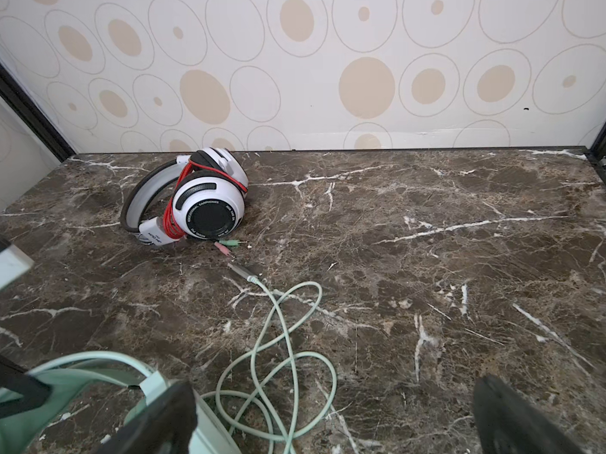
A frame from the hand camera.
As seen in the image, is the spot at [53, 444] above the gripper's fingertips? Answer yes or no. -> no
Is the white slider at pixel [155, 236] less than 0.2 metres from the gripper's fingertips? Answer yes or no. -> no
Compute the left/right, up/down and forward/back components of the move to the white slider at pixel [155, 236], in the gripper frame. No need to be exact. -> left 0.27 metres, down 0.12 metres, forward 0.32 metres
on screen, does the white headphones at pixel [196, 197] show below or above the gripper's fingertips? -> above
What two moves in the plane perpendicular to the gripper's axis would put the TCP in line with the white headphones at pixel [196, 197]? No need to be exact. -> left 0.19 metres, down 0.06 metres
